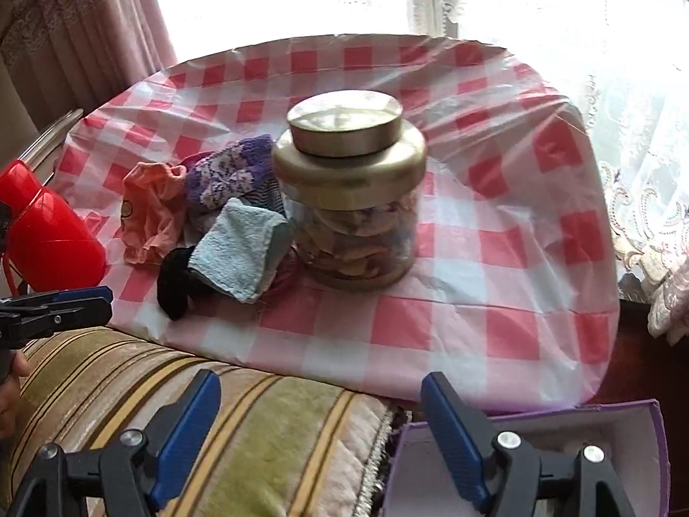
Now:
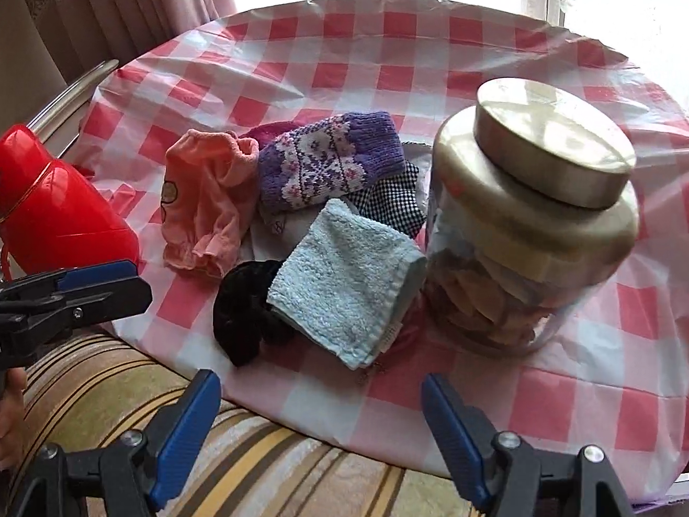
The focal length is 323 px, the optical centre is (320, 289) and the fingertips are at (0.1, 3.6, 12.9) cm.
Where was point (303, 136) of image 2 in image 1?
[213, 159]
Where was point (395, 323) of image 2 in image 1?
[271, 270]
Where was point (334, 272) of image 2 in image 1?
[231, 243]
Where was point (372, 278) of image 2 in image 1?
[254, 243]
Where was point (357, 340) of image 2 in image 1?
[245, 284]
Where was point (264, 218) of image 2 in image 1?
[192, 220]
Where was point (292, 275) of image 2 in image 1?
[204, 248]
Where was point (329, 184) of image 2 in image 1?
[229, 189]
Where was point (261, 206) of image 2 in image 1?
[189, 212]
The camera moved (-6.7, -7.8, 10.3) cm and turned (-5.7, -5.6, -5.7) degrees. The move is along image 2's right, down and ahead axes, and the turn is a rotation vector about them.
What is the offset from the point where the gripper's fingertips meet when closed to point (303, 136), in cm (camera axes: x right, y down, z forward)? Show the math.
In image 1: (213, 159)
Lens distortion: too large to triangulate
Depth: about 26.9 cm
Right of the camera: about -1.6 cm
Down from the camera: about -13.8 cm
Offset = (right, down, depth) - fingertips = (-1.6, -13.8, 26.9) - (0.1, 3.6, 12.9) = (-1.7, -17.4, 14.0) cm
Between the fingers? no
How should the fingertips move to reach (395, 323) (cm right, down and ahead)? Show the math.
In image 1: (271, 270)
Lens distortion: small
Corrected for the turn = (271, 270) rotated by (5.7, 5.6, 5.7) degrees = (306, 235)
Parallax in x = 306 - 395 = -89 px
Pixels from centre = 306 - 320 = -14 px
Depth = (focal length * move right - pixels from centre * move ahead) / parallax = (323 * (-6.7) - (-14) * 10.3) / (-89) = (-2164.1 - (-144.2)) / (-89) = -2019.9 / (-89) = 22.7 cm
Right of the camera: about 5.4 cm
Down from the camera: about 2.5 cm
Offset = (right, down, depth) - fingertips = (5.4, 2.5, 22.7) - (0.1, 3.6, 12.9) = (5.3, -1.1, 9.8) cm
Between the fingers? no
